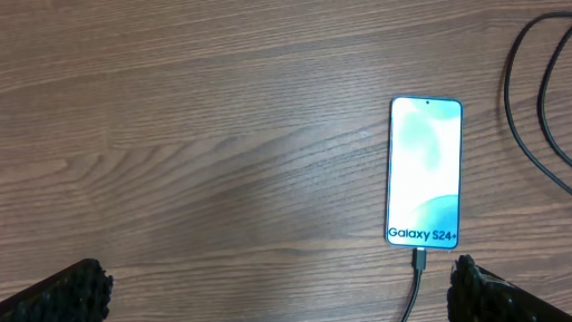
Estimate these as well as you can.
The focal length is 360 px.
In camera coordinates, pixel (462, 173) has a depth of 391 mm.
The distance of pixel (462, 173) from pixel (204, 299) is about 305 mm.
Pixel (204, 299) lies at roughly 382 mm from the camera.
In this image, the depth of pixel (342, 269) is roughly 385 mm.
